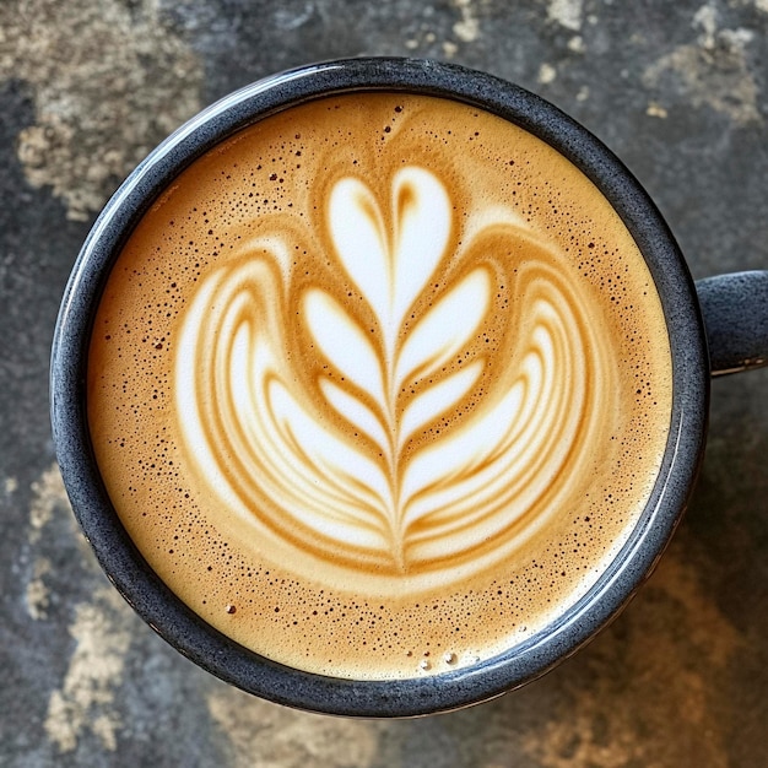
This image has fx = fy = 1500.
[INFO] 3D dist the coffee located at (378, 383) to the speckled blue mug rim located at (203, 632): 41 millimetres
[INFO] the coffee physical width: 80 millimetres
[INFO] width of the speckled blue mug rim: 89 millimetres
